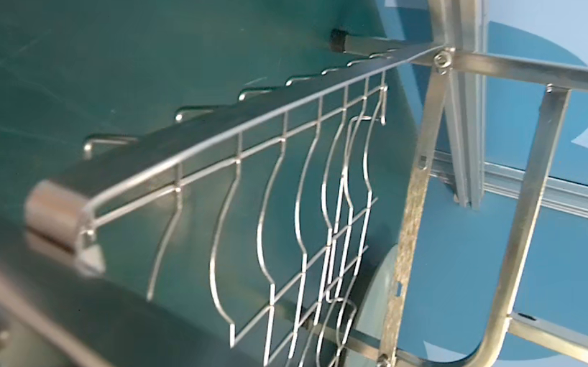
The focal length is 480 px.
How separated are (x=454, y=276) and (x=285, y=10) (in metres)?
0.62

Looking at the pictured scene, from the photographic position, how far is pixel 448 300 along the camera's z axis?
2.583 feet

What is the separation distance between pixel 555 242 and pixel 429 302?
0.649 ft

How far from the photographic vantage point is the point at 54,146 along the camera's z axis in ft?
0.51

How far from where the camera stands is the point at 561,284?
752 millimetres

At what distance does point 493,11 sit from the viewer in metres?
0.38

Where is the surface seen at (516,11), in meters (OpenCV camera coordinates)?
(0.164, -0.122, 0.373)

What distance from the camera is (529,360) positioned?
0.74 m

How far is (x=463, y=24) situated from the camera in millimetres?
309

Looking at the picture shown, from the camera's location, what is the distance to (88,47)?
0.15 meters

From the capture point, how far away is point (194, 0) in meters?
0.20

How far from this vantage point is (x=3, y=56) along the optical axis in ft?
0.42

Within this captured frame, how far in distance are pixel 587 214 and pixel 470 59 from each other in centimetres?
54.9

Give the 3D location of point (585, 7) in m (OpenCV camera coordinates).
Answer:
(0.197, -0.115, 0.346)

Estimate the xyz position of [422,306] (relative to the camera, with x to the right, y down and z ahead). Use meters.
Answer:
(0.192, 0.174, 0.796)
